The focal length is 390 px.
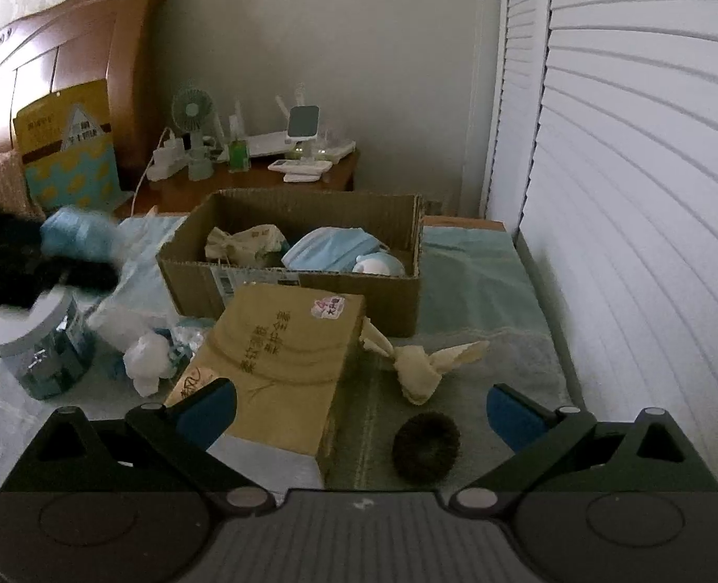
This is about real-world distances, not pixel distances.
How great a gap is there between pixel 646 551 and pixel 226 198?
17.17 inches

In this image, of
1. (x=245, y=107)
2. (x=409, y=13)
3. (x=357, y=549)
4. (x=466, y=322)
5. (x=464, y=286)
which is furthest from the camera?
(x=245, y=107)

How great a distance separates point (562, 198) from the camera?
34.6 centimetres

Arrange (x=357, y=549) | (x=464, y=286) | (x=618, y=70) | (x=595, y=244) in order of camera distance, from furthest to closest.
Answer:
1. (x=464, y=286)
2. (x=595, y=244)
3. (x=618, y=70)
4. (x=357, y=549)

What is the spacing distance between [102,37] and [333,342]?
104.8 centimetres

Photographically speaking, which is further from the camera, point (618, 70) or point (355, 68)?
point (355, 68)

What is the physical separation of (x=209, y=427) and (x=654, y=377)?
0.230m

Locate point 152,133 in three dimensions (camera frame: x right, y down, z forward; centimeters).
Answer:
(-53.1, -40.5, 84.0)

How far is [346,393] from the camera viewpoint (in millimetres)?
235

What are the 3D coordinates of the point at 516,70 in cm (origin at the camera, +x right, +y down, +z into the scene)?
(29.6, -42.2, 61.3)

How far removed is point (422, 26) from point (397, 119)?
250mm

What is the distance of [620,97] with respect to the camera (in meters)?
0.215

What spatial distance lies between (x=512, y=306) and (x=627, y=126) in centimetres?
19.2

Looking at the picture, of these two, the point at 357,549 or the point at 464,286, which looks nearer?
the point at 357,549

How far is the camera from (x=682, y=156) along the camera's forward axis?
15.2 centimetres

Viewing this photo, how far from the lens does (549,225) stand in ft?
1.260

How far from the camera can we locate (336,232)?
1.191 feet

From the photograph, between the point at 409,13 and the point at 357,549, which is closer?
the point at 357,549

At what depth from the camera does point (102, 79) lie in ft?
2.143

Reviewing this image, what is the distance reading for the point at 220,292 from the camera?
0.312m

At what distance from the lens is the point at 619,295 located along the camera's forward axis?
231mm

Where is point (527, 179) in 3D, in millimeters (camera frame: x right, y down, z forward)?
(218, -146, 457)

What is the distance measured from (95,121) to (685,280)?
3.396ft
